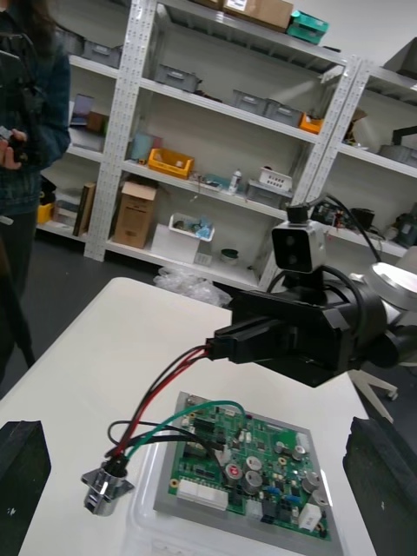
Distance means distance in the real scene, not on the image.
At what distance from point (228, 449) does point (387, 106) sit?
3.15m

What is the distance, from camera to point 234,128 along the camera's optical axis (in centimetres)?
275.3

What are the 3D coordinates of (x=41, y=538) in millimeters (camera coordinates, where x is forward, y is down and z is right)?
(399, 310, -194)

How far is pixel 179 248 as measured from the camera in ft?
9.21

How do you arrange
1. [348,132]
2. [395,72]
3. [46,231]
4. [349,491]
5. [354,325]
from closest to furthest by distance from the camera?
[354,325]
[349,491]
[395,72]
[348,132]
[46,231]

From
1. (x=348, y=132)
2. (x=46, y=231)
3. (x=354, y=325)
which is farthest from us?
(x=46, y=231)

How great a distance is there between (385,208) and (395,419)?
1783 mm

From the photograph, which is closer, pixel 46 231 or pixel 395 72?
pixel 395 72

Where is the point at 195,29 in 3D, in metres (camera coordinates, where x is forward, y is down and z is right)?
(2.530, -1.855, -0.073)

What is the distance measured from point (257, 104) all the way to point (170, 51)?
835 millimetres

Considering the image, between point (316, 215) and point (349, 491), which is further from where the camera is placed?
point (316, 215)

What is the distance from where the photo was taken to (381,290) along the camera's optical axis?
13.84 inches

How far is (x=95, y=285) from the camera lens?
2402 millimetres

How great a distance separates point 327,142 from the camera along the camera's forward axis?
7.985 feet

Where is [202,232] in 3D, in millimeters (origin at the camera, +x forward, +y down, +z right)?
(2791, -362, -23)

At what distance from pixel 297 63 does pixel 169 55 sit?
98.1cm

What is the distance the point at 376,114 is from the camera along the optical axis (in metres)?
2.75

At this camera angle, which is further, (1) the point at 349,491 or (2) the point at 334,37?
(2) the point at 334,37

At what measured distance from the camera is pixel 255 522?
339mm

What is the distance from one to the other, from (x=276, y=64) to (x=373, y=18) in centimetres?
70.8

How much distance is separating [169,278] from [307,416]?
6.937 feet

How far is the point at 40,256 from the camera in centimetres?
252.6

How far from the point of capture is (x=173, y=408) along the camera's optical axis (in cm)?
65.6
